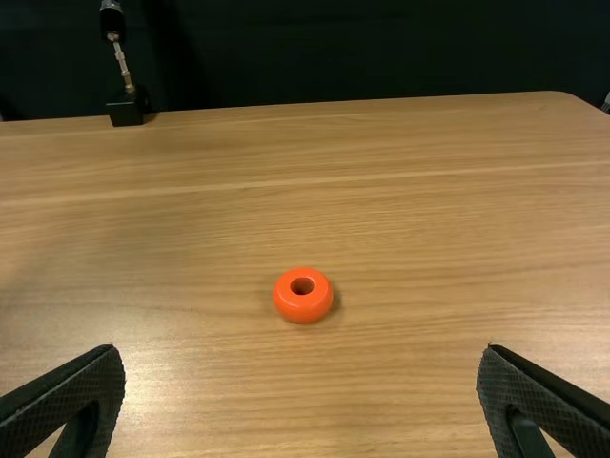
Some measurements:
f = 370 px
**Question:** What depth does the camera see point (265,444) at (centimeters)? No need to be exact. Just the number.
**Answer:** 21

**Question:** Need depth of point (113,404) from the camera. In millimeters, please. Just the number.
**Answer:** 91

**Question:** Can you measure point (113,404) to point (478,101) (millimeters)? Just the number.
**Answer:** 632

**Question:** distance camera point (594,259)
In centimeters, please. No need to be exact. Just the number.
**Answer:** 31

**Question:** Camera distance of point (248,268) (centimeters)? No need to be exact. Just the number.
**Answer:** 31

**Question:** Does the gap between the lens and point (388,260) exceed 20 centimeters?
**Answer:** Yes.

